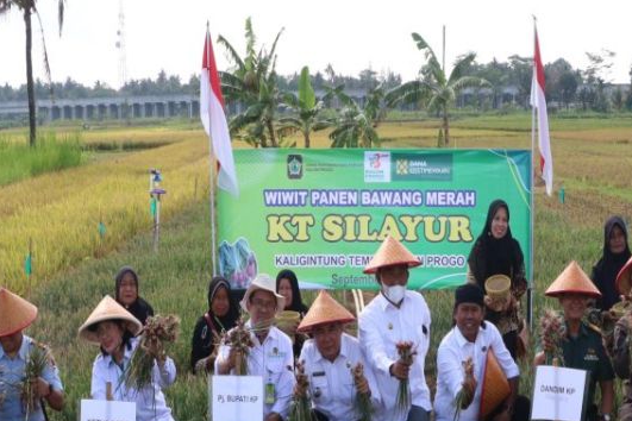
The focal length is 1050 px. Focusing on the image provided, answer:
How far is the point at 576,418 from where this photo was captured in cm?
555

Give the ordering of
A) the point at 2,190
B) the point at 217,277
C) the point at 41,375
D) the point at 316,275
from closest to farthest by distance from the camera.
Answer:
the point at 41,375 → the point at 217,277 → the point at 316,275 → the point at 2,190

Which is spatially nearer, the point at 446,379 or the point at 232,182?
the point at 446,379

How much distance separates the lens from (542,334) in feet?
19.8

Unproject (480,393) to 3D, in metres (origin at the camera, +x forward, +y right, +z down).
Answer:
(6.64, 1.06, 1.18)

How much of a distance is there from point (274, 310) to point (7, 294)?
1.66 m

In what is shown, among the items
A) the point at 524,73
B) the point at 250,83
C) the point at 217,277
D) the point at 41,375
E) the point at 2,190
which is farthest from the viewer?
the point at 524,73

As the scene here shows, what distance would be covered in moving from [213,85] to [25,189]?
19.7 m

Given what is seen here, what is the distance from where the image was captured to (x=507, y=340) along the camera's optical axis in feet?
25.1

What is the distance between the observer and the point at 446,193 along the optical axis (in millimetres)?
9811

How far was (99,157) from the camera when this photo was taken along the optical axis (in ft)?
164

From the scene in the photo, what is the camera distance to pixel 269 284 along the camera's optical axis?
698cm

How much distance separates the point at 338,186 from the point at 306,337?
250cm

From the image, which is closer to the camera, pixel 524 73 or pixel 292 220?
pixel 292 220

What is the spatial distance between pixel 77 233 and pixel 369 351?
11.9 meters

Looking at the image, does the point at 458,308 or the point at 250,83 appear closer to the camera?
the point at 458,308

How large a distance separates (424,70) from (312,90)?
12.6 ft

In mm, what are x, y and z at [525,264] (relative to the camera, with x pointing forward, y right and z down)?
(9336, 1898, 489)

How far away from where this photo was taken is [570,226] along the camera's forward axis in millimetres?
18193

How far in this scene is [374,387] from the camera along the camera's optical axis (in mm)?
6866

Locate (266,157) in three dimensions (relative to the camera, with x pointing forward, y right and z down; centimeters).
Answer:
(1023, -47, -51)

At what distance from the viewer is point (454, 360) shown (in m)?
6.71

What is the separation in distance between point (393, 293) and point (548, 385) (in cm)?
156
